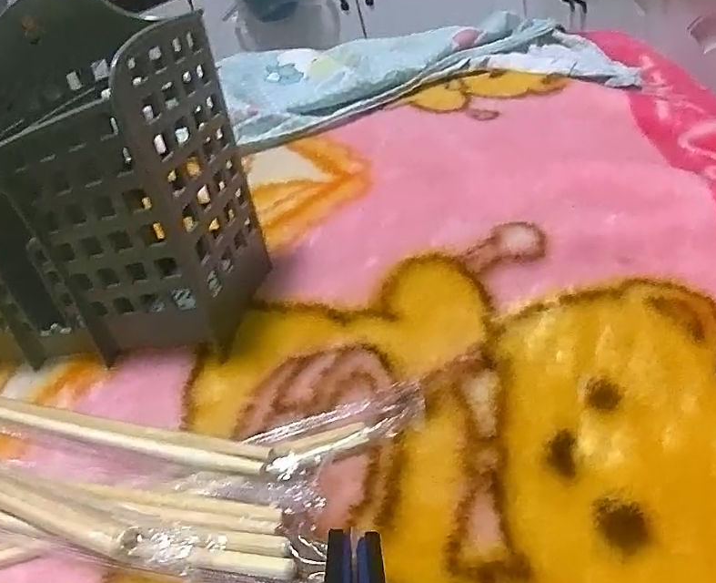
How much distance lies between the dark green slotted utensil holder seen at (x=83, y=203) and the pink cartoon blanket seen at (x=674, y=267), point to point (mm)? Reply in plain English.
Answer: Close to 219 millimeters.
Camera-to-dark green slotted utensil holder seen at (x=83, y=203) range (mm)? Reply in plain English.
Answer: Maybe 177 millimeters.
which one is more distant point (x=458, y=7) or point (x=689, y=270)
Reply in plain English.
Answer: That's point (x=458, y=7).
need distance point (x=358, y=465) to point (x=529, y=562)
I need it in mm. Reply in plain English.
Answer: Close to 57 millimeters.
